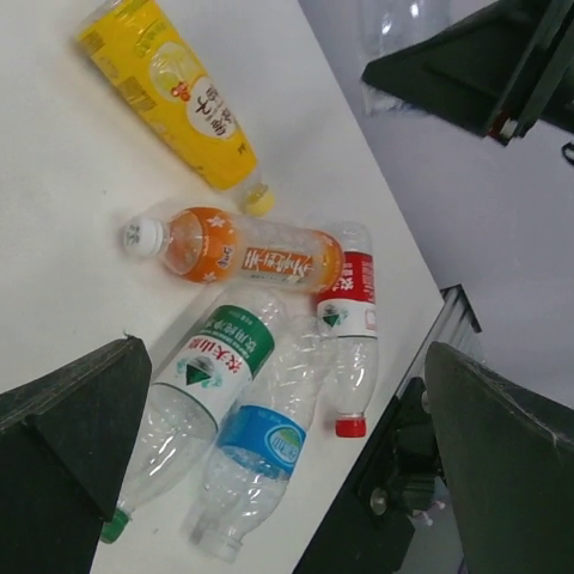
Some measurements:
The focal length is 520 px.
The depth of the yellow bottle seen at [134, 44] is 38.7 cm.
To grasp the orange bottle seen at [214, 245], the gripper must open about 5.2 cm.
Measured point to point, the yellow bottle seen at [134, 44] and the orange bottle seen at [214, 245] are 16.1 cm apart.
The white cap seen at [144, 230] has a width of 3.3 cm.
